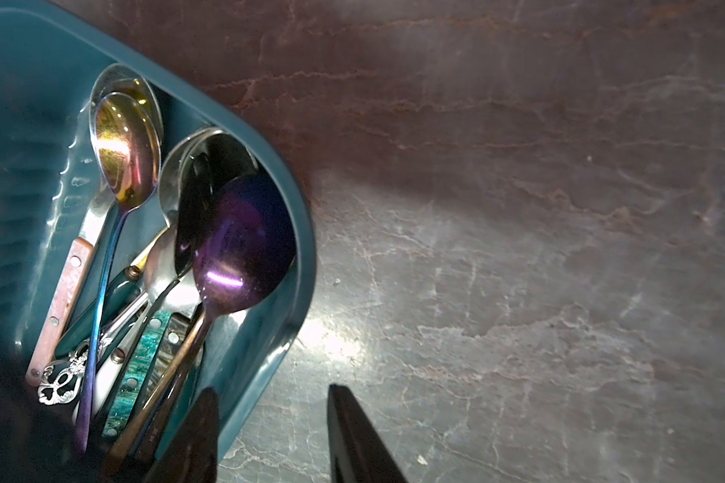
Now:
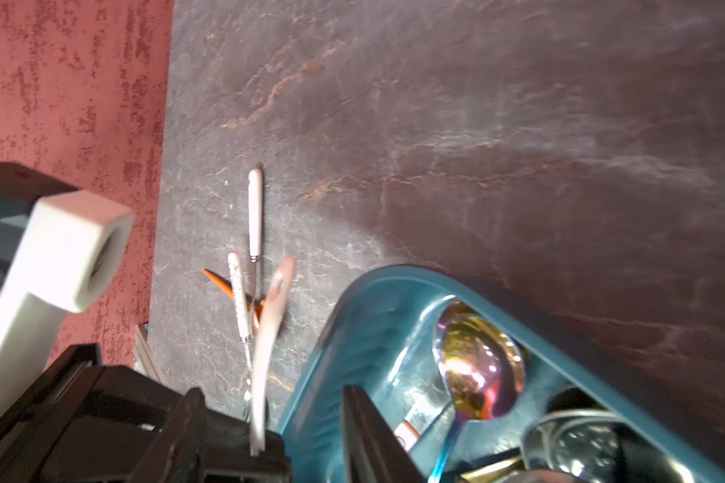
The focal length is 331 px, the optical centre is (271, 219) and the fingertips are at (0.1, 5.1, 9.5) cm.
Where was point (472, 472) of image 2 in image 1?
[139, 256]
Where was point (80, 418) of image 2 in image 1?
out of view
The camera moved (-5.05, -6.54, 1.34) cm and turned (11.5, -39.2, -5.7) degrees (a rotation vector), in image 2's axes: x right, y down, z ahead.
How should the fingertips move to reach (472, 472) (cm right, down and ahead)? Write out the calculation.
Same point in image 1: (139, 256)
Lens distortion: small, but non-square pixels can throw off triangulation
Estimated depth ≈ 17.2 cm
Right of the camera ≈ 10.5 cm
Down from the camera ≈ 12.3 cm
From the fingertips = (right, down, depth) - fingertips = (10.5, 12.3, 17.2) - (0.1, 5.1, 9.5) = (10.4, 7.2, 7.7) cm
Between the fingers? no
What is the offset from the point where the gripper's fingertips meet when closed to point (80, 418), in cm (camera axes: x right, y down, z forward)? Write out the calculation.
Same point in image 1: out of view, so can't triangulate
Estimated depth ≈ 11.8 cm
Right of the camera ≈ -6.8 cm
Down from the camera ≈ 6.6 cm
From the fingertips = (right, down, depth) - fingertips = (-6.8, 6.6, 11.8) - (0.1, 5.1, 9.5) = (-6.9, 1.5, 2.3) cm
Between the fingers? no
